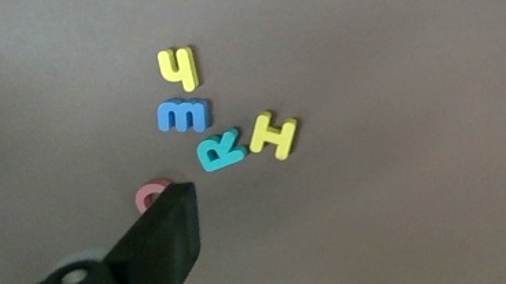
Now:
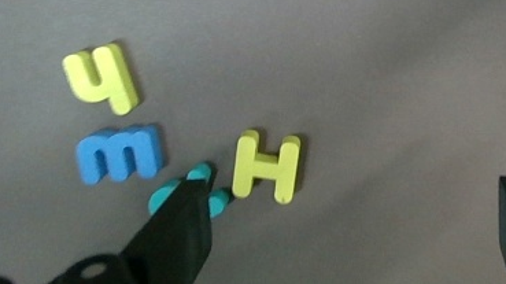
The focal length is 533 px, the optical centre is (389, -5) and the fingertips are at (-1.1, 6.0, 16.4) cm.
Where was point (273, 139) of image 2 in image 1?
[279, 118]
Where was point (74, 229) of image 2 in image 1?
[150, 156]
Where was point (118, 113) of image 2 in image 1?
[186, 90]
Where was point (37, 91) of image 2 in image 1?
[138, 70]
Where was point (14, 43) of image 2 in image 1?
[128, 39]
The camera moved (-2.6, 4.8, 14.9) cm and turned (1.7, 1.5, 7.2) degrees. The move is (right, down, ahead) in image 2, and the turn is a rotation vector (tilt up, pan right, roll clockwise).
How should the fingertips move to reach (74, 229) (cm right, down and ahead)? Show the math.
Same point in image 1: (150, 156)
Lens distortion: small
Corrected for the turn = (150, 156) rotated by (-1.7, -1.5, -7.2) degrees = (154, 206)
Parallax in x = 154 − 74 = 80 px
Pixels from centre = 154 − 389 = -235 px
Depth = (focal length × move right − pixels from centre × move ahead) ÷ parallax = (533 × (-2.6) − (-235) × 14.9) ÷ 80 = (-1385.8 − (-3501.5)) ÷ 80 = 2115.7 ÷ 80 = 26.4 cm
Right of the camera ≈ -15.8 cm
Down from the camera ≈ 11.8 cm
Offset = (right, down, depth) − fingertips = (-15.8, 11.8, 26.4) − (-1.1, 6.0, 16.4) = (-14.7, 5.8, 10.0) cm
Between the fingers? no
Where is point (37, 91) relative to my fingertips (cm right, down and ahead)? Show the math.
Same point in image 1: (138, 70)
Lens distortion: small
Corrected for the turn = (138, 70) rotated by (-1.7, -1.5, -7.2) degrees = (132, 120)
Parallax in x = 132 − 37 = 95 px
Pixels from centre = 132 − 389 = -257 px
Depth = (focal length × move right − pixels from centre × move ahead) ÷ parallax = (533 × (-2.6) − (-257) × 14.9) ÷ 95 = (-1385.8 − (-3829.3)) ÷ 95 = 2443.5 ÷ 95 = 25.7 cm
Right of the camera ≈ -17.2 cm
Down from the camera ≈ 4.7 cm
Offset = (right, down, depth) − fingertips = (-17.2, 4.7, 25.7) − (-1.1, 6.0, 16.4) = (-16.1, -1.3, 9.3) cm
Between the fingers? no
